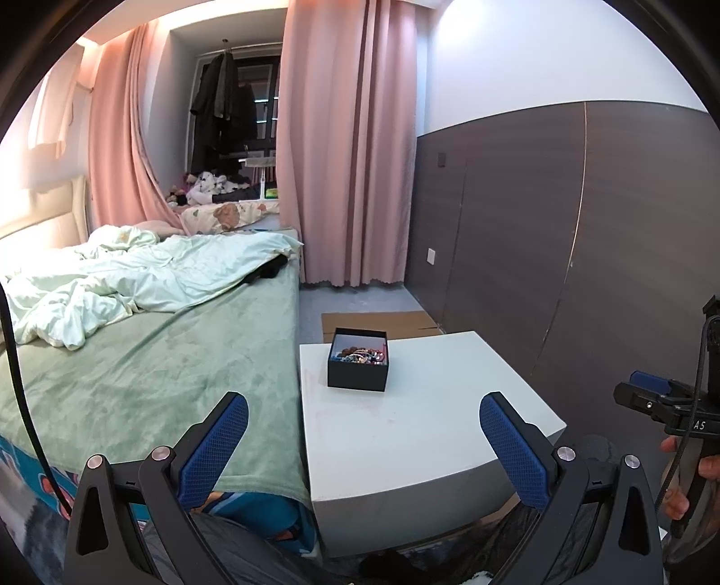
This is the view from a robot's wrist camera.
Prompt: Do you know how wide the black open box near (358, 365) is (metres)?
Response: 0.110 metres

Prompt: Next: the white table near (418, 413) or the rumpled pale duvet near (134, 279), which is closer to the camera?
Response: the white table

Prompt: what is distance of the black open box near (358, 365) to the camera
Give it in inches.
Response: 17.9 inches

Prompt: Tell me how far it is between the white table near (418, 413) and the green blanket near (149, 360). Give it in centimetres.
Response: 56.6 centimetres

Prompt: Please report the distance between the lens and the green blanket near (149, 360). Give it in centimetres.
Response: 47.1 centimetres

